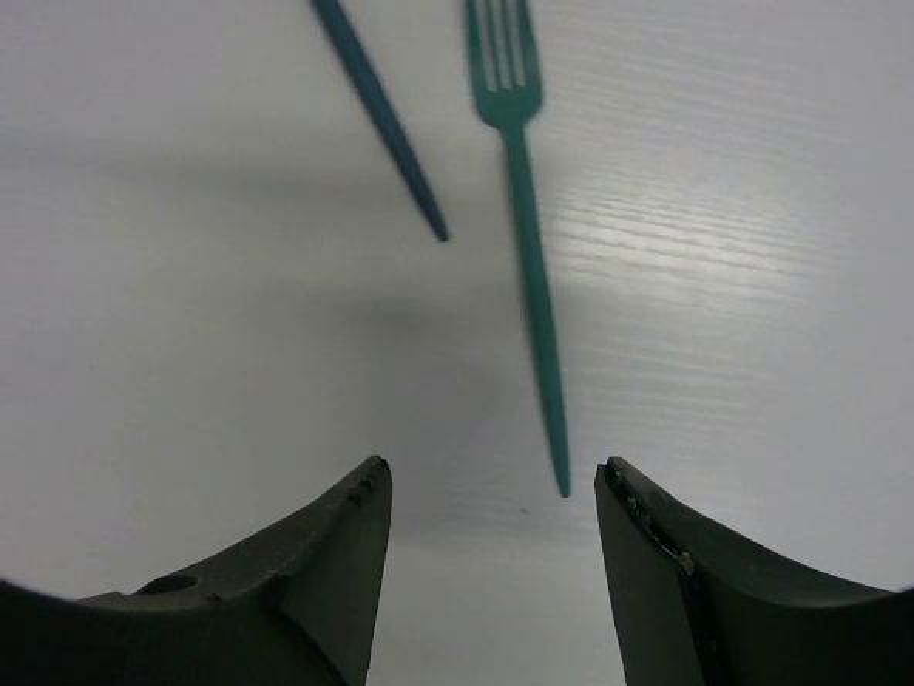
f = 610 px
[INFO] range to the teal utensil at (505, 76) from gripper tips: 12 centimeters
